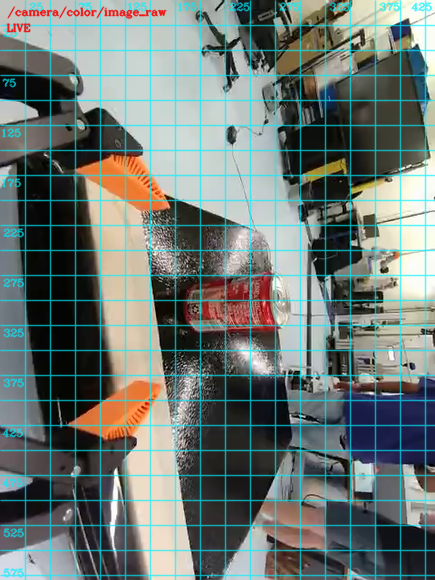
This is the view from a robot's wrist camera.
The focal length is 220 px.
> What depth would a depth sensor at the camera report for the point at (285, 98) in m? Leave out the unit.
3.46
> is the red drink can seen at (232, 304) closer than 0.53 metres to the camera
Yes
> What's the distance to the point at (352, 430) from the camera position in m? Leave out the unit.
1.39
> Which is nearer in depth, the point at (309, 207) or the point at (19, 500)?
point at (19, 500)
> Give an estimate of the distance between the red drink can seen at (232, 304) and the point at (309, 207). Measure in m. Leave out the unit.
4.70
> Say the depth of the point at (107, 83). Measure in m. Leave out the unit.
1.10
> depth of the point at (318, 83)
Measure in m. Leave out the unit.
3.89
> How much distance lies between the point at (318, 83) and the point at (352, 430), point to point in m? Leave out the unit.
5.54
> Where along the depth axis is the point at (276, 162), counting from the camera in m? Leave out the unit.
3.52
